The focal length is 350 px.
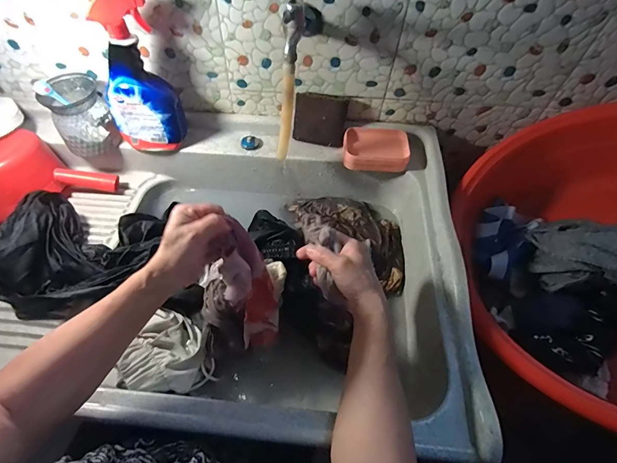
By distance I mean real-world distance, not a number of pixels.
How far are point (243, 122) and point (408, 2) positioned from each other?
36.0 centimetres

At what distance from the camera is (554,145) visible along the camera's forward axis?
25.43 inches

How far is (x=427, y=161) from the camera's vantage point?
2.249 ft

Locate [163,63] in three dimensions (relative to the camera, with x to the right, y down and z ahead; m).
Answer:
(-0.274, -0.316, 0.631)

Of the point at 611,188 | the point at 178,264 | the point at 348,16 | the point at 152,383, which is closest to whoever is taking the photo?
the point at 178,264

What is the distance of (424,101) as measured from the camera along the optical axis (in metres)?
0.676

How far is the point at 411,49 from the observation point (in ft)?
1.942

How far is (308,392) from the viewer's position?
575 millimetres

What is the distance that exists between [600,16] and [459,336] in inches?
20.48

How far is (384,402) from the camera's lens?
391 mm

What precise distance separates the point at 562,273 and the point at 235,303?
20.60 inches

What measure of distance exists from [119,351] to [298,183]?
1.551 ft

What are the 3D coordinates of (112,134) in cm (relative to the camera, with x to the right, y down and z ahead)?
(-39.3, -19.4, 67.1)

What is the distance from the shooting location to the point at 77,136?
0.632m

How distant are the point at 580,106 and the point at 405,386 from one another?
59.3 cm

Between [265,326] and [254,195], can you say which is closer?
[265,326]

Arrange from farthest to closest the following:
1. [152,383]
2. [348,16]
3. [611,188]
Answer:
[611,188] > [348,16] > [152,383]

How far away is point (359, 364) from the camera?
429 mm

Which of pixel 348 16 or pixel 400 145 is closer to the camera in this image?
pixel 348 16

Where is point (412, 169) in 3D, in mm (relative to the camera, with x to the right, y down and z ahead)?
(199, -122, 691)

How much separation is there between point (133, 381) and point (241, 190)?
432 mm

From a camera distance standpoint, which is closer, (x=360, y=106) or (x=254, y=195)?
(x=360, y=106)

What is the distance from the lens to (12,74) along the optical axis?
661mm
